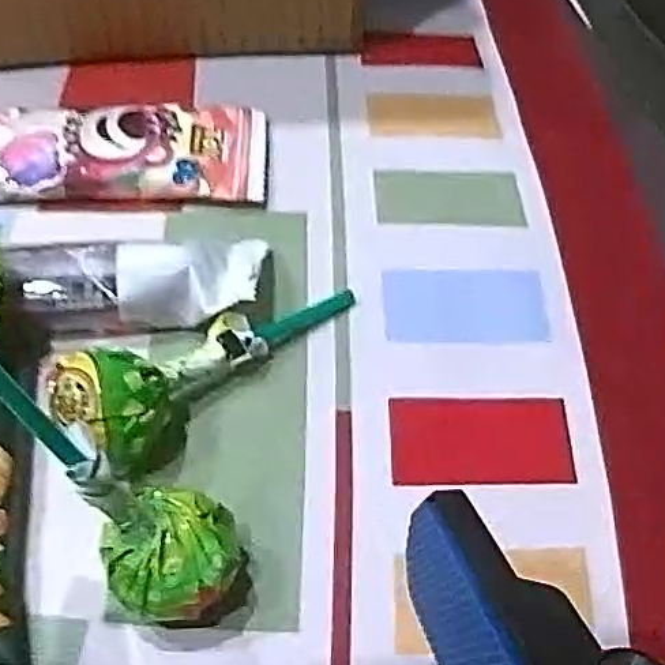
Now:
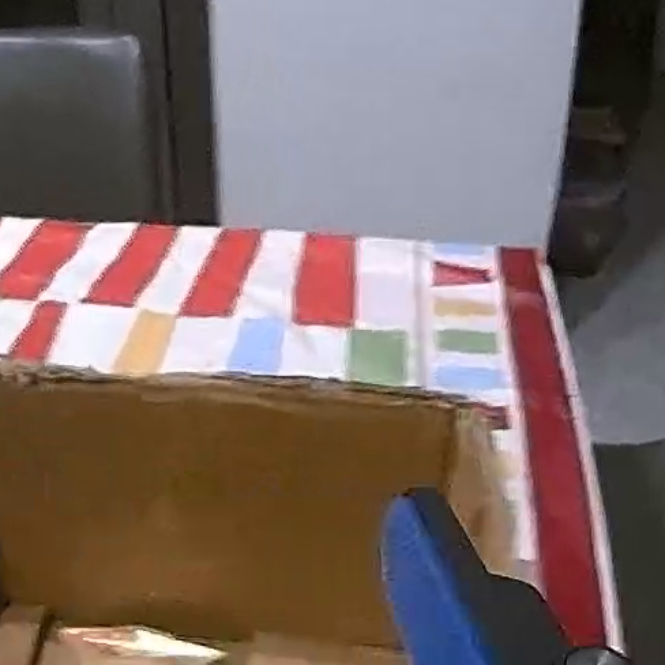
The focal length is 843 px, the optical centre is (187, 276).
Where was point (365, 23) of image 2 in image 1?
out of view
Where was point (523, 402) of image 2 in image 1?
out of view
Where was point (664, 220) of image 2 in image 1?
out of view
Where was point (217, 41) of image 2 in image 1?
out of view
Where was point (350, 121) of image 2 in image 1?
out of view
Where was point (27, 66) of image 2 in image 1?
out of view
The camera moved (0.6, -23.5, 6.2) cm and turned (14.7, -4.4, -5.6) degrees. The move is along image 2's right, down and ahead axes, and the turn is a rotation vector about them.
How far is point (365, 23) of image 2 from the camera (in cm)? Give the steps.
In image 1: out of view, so can't triangulate
Depth by eye ≈ 126.5 cm
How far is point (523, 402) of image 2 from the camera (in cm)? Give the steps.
In image 1: out of view, so can't triangulate
Depth by eye ≈ 45.3 cm
